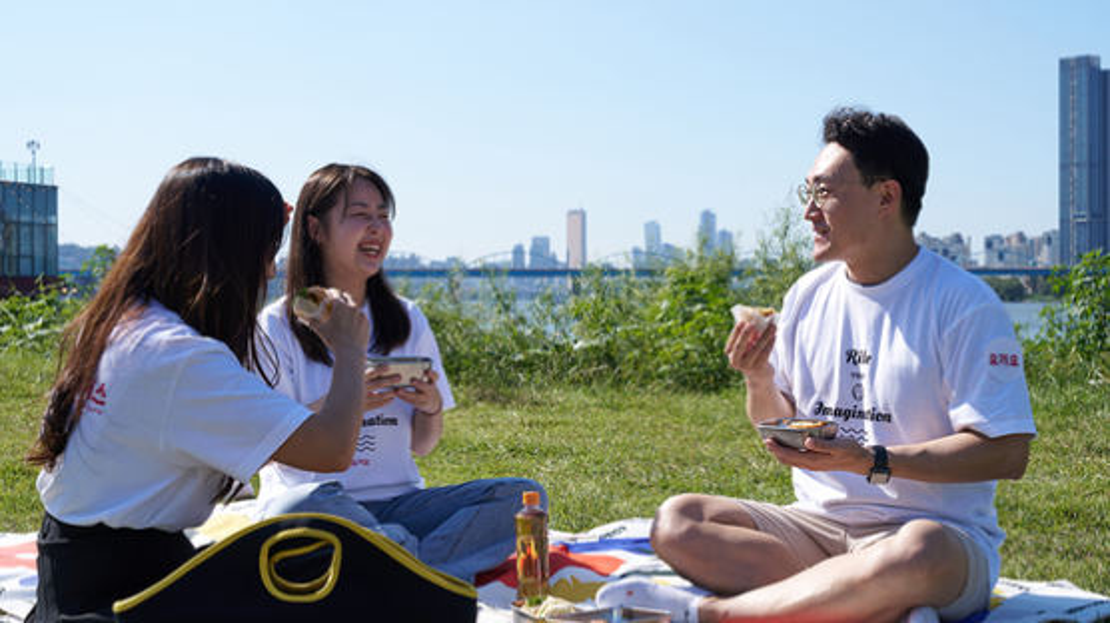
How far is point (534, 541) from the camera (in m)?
3.340
